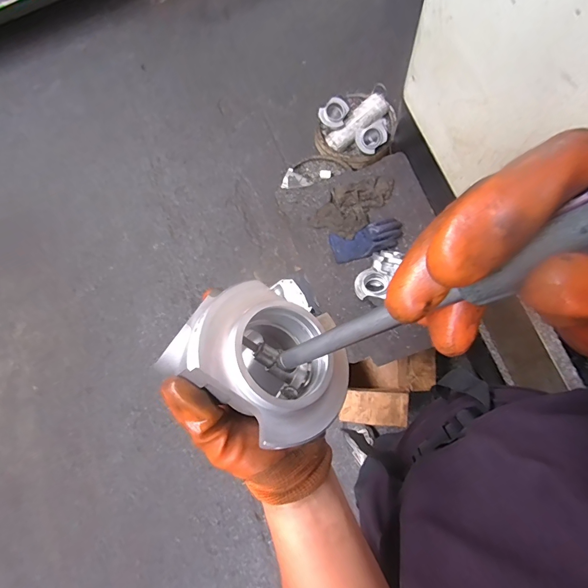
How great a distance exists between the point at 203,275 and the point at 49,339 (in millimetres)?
827

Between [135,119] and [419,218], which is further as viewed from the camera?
[135,119]

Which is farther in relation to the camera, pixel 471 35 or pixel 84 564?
pixel 84 564

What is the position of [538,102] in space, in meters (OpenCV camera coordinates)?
(0.437, -0.342, 0.676)

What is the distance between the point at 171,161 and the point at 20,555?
2.013m

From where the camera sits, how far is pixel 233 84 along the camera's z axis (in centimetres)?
233.3

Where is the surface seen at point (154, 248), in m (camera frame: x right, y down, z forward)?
(-0.725, -0.237, 1.968)

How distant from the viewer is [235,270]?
6.375 feet

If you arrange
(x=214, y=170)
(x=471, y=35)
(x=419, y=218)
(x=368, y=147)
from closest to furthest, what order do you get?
(x=471, y=35), (x=419, y=218), (x=368, y=147), (x=214, y=170)

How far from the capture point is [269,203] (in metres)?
1.960

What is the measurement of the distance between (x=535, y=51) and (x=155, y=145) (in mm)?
2021

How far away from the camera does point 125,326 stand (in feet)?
6.259

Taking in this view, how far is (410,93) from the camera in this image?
1150mm

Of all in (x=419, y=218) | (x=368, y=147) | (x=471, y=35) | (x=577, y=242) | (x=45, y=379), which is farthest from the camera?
(x=45, y=379)

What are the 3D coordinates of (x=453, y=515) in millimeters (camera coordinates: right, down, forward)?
(136, 189, 322)

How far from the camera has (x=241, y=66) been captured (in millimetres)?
2381

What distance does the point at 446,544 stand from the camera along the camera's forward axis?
30.2cm

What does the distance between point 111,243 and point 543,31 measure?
6.598ft

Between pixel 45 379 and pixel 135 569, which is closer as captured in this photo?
pixel 135 569

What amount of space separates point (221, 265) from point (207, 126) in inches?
34.99

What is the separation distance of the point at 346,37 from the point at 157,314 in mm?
1972

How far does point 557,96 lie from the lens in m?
0.632

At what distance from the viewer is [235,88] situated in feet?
7.622
